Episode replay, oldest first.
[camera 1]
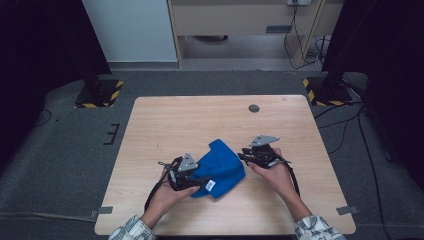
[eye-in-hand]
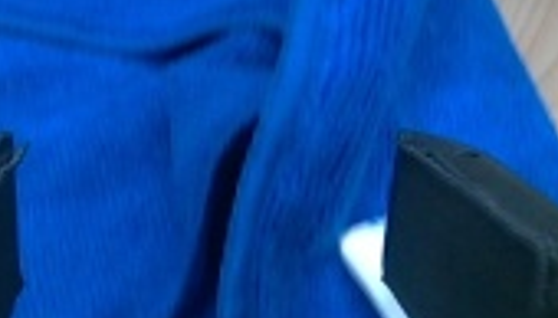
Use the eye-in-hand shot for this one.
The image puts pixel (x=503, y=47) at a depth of 21 cm.
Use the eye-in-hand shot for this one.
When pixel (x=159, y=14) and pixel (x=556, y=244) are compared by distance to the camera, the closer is pixel (x=556, y=244).
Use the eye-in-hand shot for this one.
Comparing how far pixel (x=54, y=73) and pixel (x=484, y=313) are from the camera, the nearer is pixel (x=484, y=313).
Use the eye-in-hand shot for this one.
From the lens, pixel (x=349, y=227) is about 16 cm away.
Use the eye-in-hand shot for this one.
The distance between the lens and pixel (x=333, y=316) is 15 cm.
